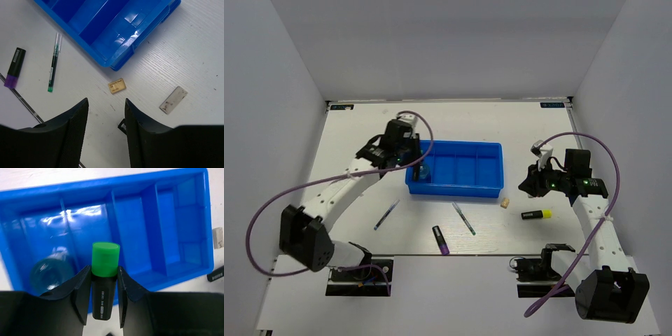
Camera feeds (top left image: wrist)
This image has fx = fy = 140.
how long the purple-black marker @ (15, 67) in real life
Answer:
It measures roughly 10.6 cm.
The white eraser @ (173, 100) or the thin green pen @ (53, 63): which one is nearer the camera?
Answer:
Closer: the white eraser
How far should the jaws open to grab the beige eraser @ (117, 86)?
Answer:
Roughly 2.3 cm.
The white eraser @ (173, 100) width?
Answer:
The white eraser @ (173, 100): about 2.2 cm.
Please tell me how long the white eraser @ (173, 100) is.
Answer:
I'd guess 5.5 cm.
How much length does the beige eraser @ (117, 86) have?
Answer:
Around 3.3 cm long.
